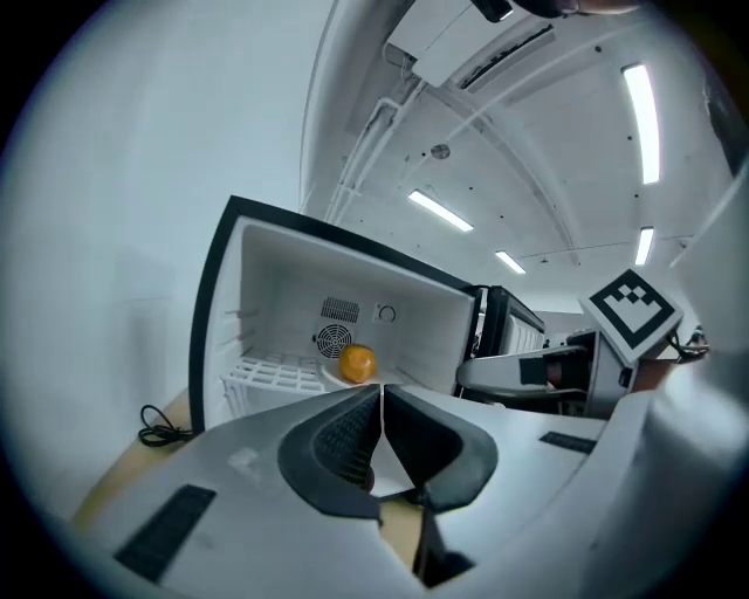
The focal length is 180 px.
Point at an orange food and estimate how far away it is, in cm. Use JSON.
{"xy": [358, 363], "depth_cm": 26.8}
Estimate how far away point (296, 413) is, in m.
0.067
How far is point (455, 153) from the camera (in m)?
1.813
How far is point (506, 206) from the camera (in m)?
2.404
